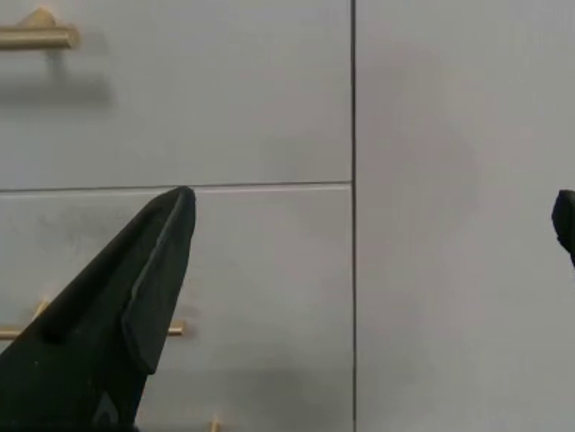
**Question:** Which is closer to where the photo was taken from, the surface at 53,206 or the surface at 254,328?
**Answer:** The surface at 53,206.

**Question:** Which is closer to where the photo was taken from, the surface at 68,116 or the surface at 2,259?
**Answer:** The surface at 68,116.

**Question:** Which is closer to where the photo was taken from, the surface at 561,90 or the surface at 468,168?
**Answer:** The surface at 561,90.

